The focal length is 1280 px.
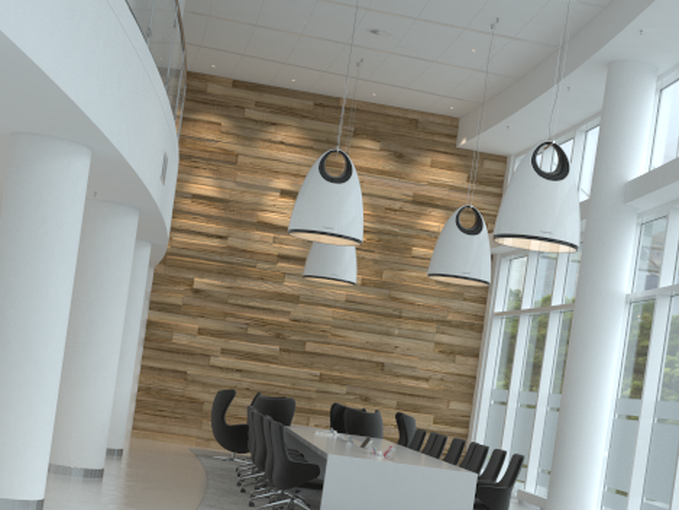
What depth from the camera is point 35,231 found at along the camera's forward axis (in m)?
10.8

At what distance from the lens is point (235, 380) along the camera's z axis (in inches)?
926

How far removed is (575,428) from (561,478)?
0.69 meters

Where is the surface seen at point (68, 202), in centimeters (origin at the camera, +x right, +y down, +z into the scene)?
(-224, -42, 1095)

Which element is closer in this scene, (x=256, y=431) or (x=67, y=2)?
(x=67, y=2)

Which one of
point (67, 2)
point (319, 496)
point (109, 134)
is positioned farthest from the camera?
point (319, 496)

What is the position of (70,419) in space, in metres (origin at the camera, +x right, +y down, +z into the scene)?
(-3.01, 1.85, 14.47)

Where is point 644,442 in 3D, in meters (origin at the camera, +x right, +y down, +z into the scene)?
(3.83, 2.33, 15.75)

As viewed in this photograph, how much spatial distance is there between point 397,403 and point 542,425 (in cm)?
396

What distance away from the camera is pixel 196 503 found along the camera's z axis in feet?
43.4

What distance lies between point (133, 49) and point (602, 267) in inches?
303

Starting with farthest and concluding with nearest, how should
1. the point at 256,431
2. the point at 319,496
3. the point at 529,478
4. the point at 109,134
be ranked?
1. the point at 529,478
2. the point at 319,496
3. the point at 256,431
4. the point at 109,134

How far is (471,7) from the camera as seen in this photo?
17.7 m

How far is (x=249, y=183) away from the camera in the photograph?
78.4 ft

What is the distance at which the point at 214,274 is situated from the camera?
2373 cm

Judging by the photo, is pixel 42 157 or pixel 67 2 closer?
pixel 67 2

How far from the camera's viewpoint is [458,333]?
78.5 feet

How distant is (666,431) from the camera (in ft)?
49.9

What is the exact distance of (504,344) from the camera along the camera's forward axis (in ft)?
76.5

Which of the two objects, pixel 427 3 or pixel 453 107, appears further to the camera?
pixel 453 107

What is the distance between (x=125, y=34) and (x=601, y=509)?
386 inches

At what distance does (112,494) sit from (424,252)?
11957mm

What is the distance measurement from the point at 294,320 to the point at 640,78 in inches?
355
